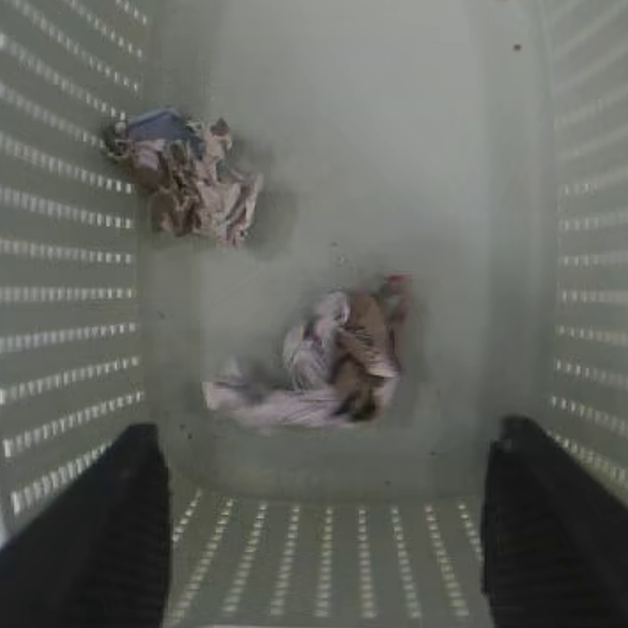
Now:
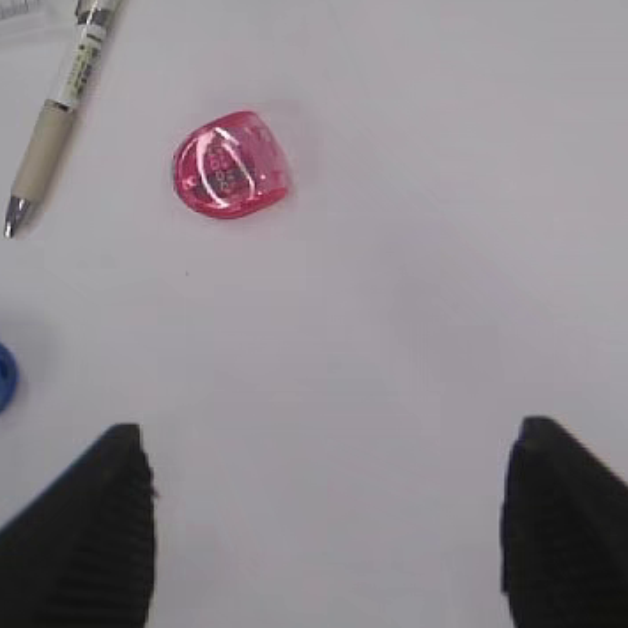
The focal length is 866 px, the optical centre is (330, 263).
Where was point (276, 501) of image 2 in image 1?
out of view
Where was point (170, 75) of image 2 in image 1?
out of view
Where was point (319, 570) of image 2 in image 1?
out of view
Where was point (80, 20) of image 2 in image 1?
out of view
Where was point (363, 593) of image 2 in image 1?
out of view
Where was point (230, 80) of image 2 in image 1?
out of view
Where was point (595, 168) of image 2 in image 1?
out of view
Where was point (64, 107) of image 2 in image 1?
out of view
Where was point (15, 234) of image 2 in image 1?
out of view
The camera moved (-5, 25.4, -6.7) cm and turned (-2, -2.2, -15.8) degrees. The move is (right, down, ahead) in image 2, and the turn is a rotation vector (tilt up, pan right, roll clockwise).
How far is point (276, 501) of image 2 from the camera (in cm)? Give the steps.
Match in image 1: out of view, so can't triangulate
Depth ≈ 33.8 cm
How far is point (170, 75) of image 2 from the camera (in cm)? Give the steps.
Match in image 1: out of view, so can't triangulate
Depth ≈ 34.3 cm
